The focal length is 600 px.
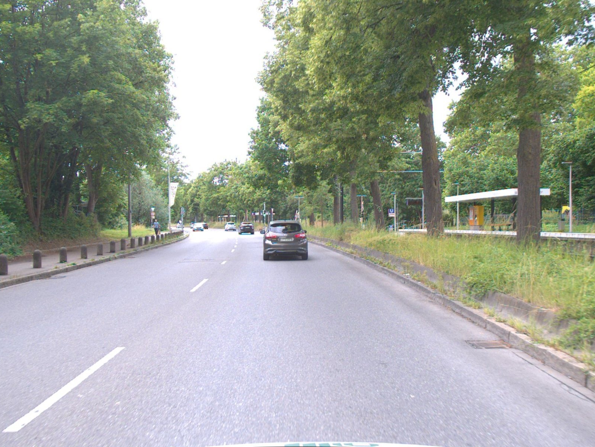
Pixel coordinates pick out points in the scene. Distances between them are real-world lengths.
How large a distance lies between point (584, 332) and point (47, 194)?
96.9ft

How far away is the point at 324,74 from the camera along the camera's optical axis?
38.3 ft

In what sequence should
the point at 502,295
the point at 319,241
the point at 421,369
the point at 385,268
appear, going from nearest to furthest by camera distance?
the point at 421,369
the point at 502,295
the point at 385,268
the point at 319,241

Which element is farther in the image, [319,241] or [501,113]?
[319,241]

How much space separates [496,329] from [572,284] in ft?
4.58

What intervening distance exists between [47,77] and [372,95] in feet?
61.5

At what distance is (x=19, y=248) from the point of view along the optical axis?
25.2 metres

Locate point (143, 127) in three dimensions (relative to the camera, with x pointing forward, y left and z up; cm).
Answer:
(3150, 805, 477)

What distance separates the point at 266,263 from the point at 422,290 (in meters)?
9.92

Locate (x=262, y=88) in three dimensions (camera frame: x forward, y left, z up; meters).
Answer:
(20.22, 1.18, 4.34)

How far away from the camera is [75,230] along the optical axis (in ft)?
121

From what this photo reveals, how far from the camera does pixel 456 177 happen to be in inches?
2448

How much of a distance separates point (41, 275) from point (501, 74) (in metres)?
13.7

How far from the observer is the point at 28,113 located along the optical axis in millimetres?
28534

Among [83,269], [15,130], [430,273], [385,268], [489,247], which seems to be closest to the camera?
[489,247]

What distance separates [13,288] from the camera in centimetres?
1550

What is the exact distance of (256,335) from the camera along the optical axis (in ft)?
27.1

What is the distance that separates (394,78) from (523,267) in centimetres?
546

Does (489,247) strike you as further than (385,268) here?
No

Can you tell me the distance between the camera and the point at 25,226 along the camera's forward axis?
28.2 meters

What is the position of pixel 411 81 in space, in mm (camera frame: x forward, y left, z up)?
(13258, -2527, 2989)

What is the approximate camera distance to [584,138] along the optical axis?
1644 inches

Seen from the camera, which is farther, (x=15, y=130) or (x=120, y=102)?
(x=15, y=130)
